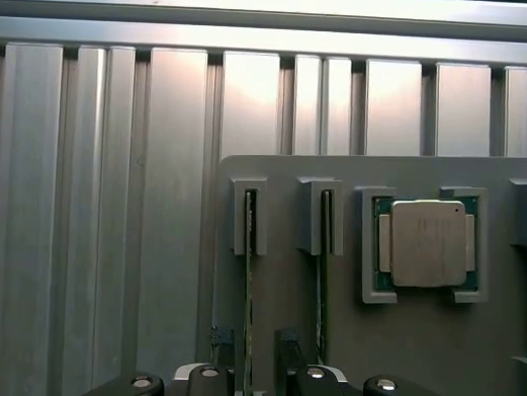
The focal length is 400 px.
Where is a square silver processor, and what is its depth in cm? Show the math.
Pixel: (428, 228)
Edges: (428, 200), (428, 287)
Apparent span = 287 - 200 = 87 px
True span ≈ 4.3 cm
Distance from the camera = focal length · true span / apparent span = 400 · 4.3 / 87 = 19.8 cm
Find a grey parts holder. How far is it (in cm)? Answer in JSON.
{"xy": [454, 346], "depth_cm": 21.0}
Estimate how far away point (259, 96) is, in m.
0.218
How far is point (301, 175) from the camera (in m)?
0.211
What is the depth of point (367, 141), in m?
0.218
